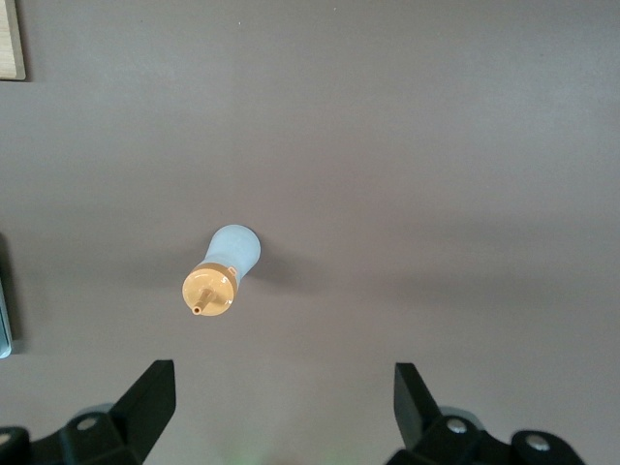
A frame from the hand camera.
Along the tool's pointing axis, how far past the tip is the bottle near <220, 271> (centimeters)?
21.7 cm
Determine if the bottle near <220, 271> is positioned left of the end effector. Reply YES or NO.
YES
